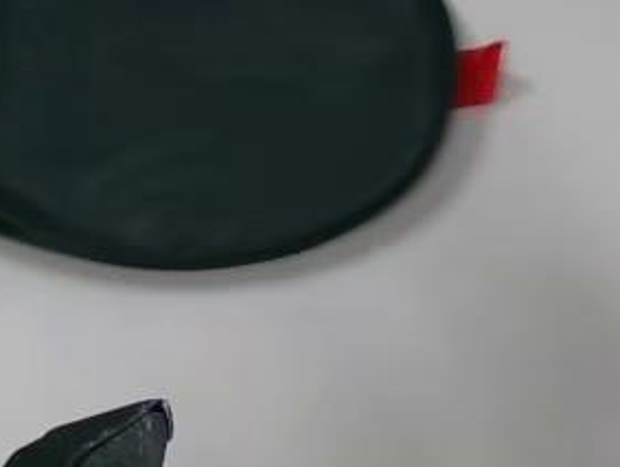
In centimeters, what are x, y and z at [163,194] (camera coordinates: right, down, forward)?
(-4.4, -1.1, 26.7)

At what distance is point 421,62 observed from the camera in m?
0.304

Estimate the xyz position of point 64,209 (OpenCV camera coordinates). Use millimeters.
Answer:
(-72, -6, 262)

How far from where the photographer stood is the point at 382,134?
11.16 inches

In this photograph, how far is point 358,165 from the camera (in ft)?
0.902

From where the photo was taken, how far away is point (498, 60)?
308mm

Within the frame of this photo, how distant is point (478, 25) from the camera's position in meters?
0.327

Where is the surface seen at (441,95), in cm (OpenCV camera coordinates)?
(4.4, -4.5, 29.5)

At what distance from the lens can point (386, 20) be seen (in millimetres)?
316

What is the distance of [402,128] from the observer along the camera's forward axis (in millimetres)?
286

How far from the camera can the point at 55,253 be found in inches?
10.23

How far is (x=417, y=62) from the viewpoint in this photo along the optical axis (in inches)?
11.97
